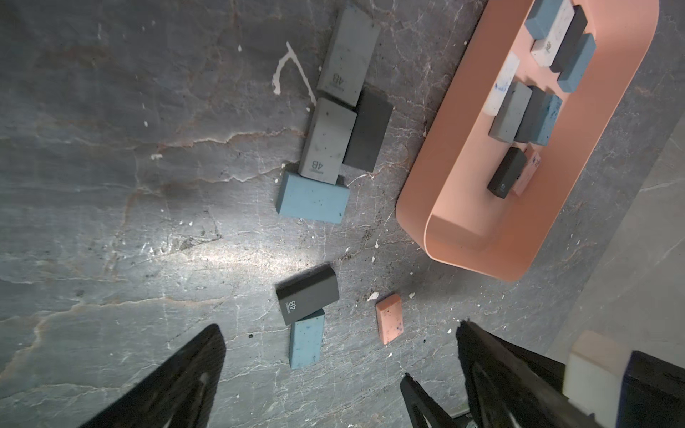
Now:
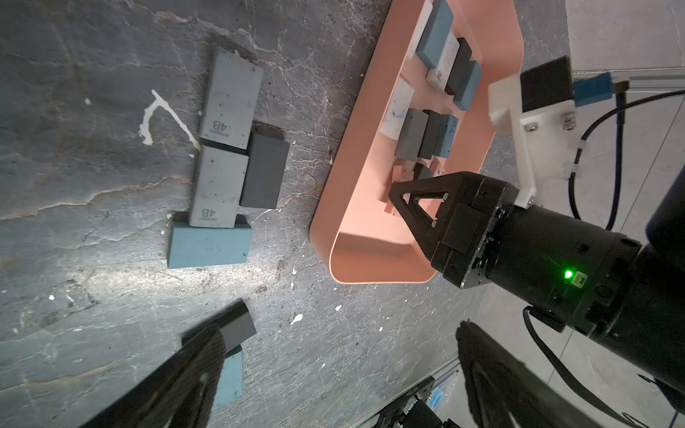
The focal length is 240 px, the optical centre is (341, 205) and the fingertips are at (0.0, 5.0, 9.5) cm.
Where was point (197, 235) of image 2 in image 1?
[305, 185]
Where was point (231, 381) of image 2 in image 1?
[311, 344]
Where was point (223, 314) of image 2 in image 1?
[312, 273]
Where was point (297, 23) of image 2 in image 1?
out of view
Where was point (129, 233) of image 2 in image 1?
[252, 176]
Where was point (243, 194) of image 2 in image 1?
[347, 152]
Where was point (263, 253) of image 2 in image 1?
[352, 219]
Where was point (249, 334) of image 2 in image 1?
[330, 300]
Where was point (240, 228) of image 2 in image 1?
[341, 186]
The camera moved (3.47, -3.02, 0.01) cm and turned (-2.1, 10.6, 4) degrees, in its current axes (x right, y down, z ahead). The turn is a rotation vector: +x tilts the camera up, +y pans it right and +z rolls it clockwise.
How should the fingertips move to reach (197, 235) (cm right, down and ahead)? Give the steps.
Same point in image 1: (305, 185)
Lens distortion: small
Without the rotation = (305, 185) rotated by (2.1, -10.6, -4) degrees = (256, 179)
Parallax in x = 256 − 197 = 59 px
Pixels from centre = 256 − 341 = -85 px
Depth = (focal length × move right − pixels from centre × move ahead) / parallax = (240 × 3.47 − (-85) × 0.01) / 59 = (832.8 − (-0.85)) / 59 = 833.65 / 59 = 14.1 cm
Right of the camera = (x − centre x) × depth / focal length = (197 − 341) × 14.1 / 240 = -8.5 cm
Down from the camera = (y − centre y) × depth / focal length = (235 − 205) × 14.1 / 240 = 1.8 cm
Offset = (right, down, depth) − fingertips = (-8.5, 1.8, 14.1) − (0.0, 5.0, 9.5) = (-8.5, -3.2, 4.6) cm
Between the fingers? no
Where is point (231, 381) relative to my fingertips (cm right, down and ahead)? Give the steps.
Same point in image 1: (311, 344)
Lens distortion: small
Without the rotation = (311, 344) rotated by (2.1, -10.6, -4) degrees = (275, 341)
Parallax in x = 275 − 231 = 44 px
Pixels from centre = 275 − 341 = -66 px
Depth = (focal length × move right − pixels from centre × move ahead) / parallax = (240 × 3.47 − (-66) × 0.01) / 44 = (832.8 − (-0.66)) / 44 = 833.46 / 44 = 18.9 cm
Right of the camera ≈ -8.8 cm
Down from the camera ≈ 13.0 cm
Offset = (right, down, depth) − fingertips = (-8.8, 13.0, 18.9) − (0.0, 5.0, 9.5) = (-8.8, 8.0, 9.4) cm
Between the fingers? no
